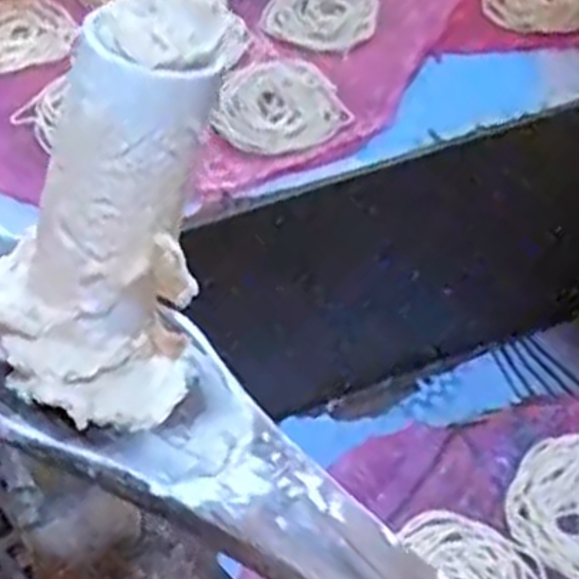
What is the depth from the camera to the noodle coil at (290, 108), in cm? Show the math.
Edges: (213, 114), (351, 114)
True size across the view ≈ 8.1 cm
Size in the image = 351 - 213 = 138 px
Focal length ≈ 970 px
Distance = focal length · true size / size in the image = 970 · 8.1 / 138 = 56.9 cm
